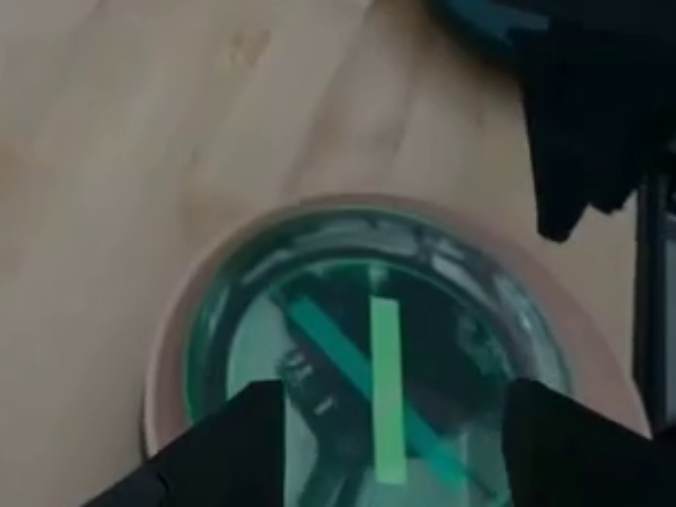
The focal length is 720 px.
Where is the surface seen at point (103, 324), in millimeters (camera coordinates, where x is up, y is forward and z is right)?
(-30, 298, -98)

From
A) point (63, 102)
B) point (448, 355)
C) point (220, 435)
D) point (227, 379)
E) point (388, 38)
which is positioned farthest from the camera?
point (388, 38)

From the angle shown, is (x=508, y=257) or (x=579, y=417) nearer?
(x=579, y=417)

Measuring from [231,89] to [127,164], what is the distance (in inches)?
3.12

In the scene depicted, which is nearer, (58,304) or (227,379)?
(227,379)

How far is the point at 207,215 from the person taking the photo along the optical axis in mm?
344

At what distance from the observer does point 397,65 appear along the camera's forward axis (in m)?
0.447

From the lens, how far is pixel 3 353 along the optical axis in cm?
28.0

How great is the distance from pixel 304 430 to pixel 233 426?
7.11 inches

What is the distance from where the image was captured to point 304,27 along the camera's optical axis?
44.2cm

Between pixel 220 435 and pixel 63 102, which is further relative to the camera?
pixel 63 102

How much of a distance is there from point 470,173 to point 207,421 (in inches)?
13.51

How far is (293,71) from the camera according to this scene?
1.367ft

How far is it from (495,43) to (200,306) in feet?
0.940

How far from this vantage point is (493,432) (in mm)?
278

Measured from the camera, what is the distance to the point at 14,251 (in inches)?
12.04

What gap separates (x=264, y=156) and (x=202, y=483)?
314 mm

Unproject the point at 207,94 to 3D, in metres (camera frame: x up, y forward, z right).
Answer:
(0.085, 0.388, -0.070)

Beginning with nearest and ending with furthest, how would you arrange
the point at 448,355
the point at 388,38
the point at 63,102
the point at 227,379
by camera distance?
the point at 227,379, the point at 448,355, the point at 63,102, the point at 388,38

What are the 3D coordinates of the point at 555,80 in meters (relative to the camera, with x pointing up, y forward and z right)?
(0.059, 0.249, 0.075)

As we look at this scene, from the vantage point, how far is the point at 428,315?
304 millimetres

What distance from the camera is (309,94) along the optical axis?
1.348 feet

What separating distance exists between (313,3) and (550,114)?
0.246 metres
